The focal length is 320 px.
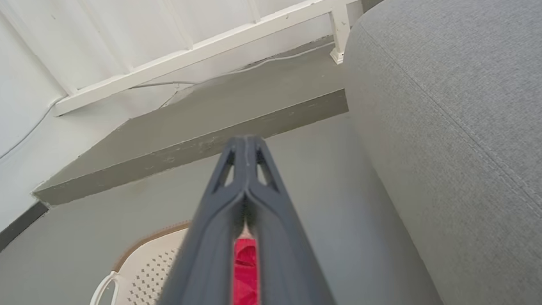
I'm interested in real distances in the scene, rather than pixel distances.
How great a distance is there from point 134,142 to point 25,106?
0.324 meters

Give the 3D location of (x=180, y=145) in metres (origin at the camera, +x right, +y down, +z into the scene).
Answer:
(-0.250, -0.018, 0.852)

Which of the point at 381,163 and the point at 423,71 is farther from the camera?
the point at 381,163

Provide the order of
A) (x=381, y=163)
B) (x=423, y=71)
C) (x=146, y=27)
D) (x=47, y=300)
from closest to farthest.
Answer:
(x=423, y=71) < (x=381, y=163) < (x=47, y=300) < (x=146, y=27)

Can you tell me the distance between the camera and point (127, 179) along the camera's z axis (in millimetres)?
907

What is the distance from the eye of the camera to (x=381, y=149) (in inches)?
18.17

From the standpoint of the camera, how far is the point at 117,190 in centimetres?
90.1

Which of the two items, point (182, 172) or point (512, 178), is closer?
point (512, 178)

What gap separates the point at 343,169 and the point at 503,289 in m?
0.453

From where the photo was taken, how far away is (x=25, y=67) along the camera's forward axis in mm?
783

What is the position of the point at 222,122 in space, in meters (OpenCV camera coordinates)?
(-0.133, -0.082, 0.856)

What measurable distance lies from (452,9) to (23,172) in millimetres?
1089

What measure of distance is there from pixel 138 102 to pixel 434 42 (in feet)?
3.179

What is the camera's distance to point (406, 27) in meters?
0.406

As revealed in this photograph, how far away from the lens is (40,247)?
0.825 meters

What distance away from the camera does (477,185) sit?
10.61 inches

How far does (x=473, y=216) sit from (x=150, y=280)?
506 millimetres

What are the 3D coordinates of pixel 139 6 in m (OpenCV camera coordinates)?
(-0.431, -0.484, 0.954)

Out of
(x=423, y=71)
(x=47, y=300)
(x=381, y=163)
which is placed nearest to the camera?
(x=423, y=71)

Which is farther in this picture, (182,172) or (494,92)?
(182,172)

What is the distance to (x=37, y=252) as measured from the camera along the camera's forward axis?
81.6cm

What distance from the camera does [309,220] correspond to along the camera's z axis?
64.3 centimetres

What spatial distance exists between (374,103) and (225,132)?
475 millimetres
